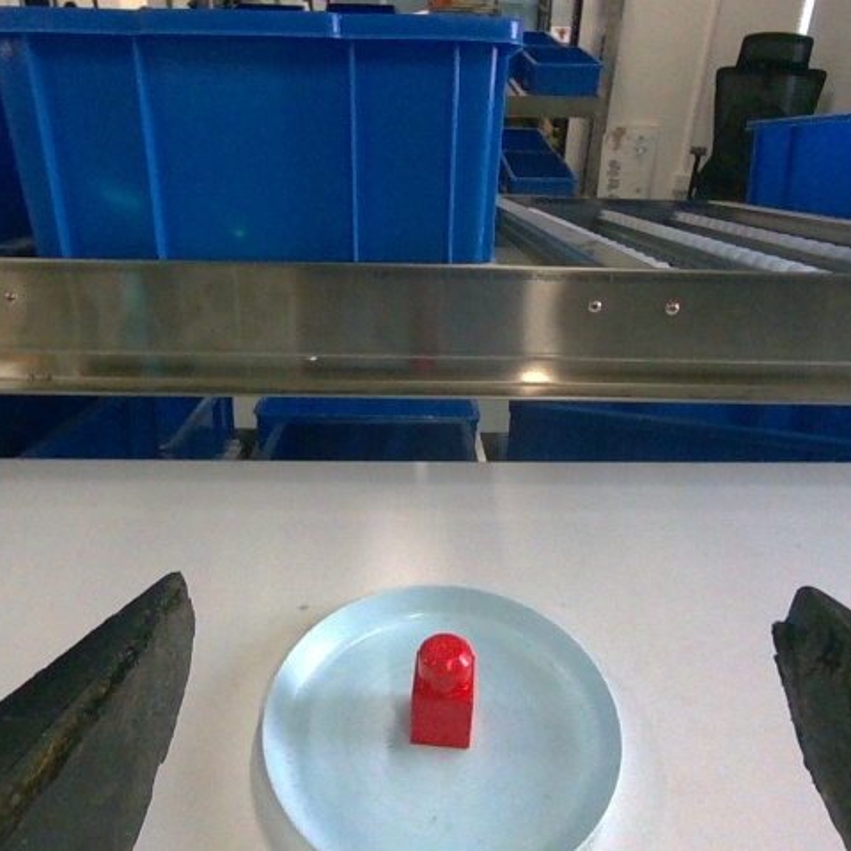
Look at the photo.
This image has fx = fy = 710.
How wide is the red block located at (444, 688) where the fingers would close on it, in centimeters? 3.0 cm.
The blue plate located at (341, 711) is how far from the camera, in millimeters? 375 mm.
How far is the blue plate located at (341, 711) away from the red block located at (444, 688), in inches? 2.7 in.
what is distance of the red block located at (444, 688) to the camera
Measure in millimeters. 342 mm.
